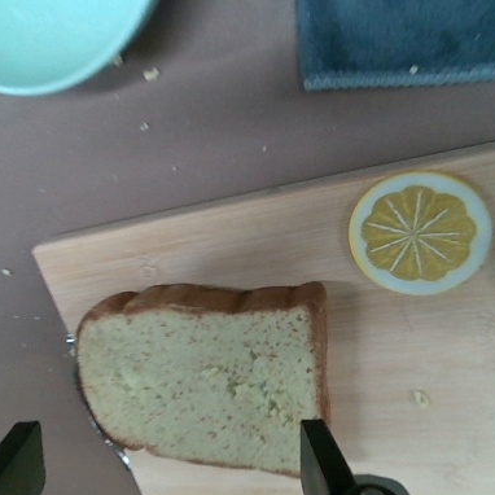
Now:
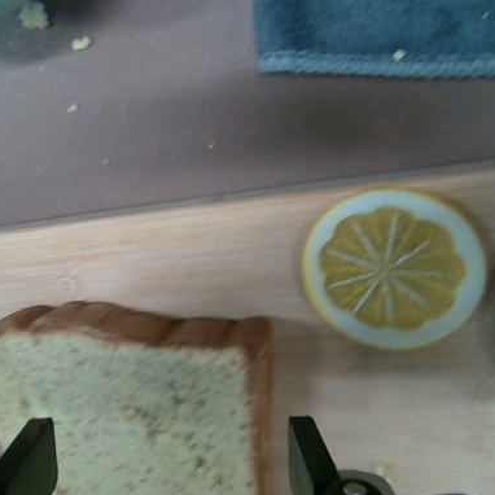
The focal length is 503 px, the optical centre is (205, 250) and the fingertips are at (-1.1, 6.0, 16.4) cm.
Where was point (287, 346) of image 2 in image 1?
[337, 303]
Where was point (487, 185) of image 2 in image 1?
[488, 163]
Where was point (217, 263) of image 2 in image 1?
[277, 242]
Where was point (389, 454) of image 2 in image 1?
[424, 381]
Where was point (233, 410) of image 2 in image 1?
[299, 358]
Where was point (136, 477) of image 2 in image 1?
[218, 425]
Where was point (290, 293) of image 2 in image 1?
[339, 260]
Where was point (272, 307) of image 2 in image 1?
[324, 273]
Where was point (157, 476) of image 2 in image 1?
[236, 422]
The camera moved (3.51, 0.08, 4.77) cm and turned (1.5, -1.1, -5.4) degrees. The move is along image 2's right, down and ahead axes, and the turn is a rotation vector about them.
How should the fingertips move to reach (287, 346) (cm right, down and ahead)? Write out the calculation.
In image 1: (337, 303)
Lens distortion: small
With the camera's turn undone = (337, 303) rotated by (-1.5, 1.1, 5.4) degrees = (342, 329)
Parallax in x = 342 − 287 = 55 px
Pixels from centre = 342 − 205 = 137 px
Depth = (focal length × move right − pixels from centre × move ahead) / parallax = (503 × 3.51 − 137 × 4.77) / 55 = (1765.53 − 653.49) / 55 = 1112.04 / 55 = 20.2 cm
Right of the camera = (x − centre x) × depth / focal length = (287 − 205) × 20.2 / 503 = 3.3 cm
Down from the camera = (y − centre y) × depth / focal length = (346 − 250) × 20.2 / 503 = 3.9 cm
From the fingertips = (right, down, depth) − fingertips = (3.3, 3.9, 20.2) − (-1.1, 6.0, 16.4) = (4.4, -2.1, 3.8) cm
Would the fingertips close on that exact spot? no
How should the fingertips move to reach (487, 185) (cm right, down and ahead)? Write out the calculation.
In image 1: (488, 163)
Lens distortion: small, but there's too little parallax to triangulate reliably
Estimated depth ≈ 15.4 cm
Right of the camera = (x − centre x) × depth / focal length = (487 − 205) × 15.4 / 503 = 8.6 cm
Down from the camera = (y − centre y) × depth / focal length = (185 − 250) × 15.4 / 503 = -2.0 cm
From the fingertips = (right, down, depth) − fingertips = (8.6, -2.0, 15.4) − (-1.1, 6.0, 16.4) = (9.7, -8.0, -1.0) cm
Would the fingertips close on that exact spot? no
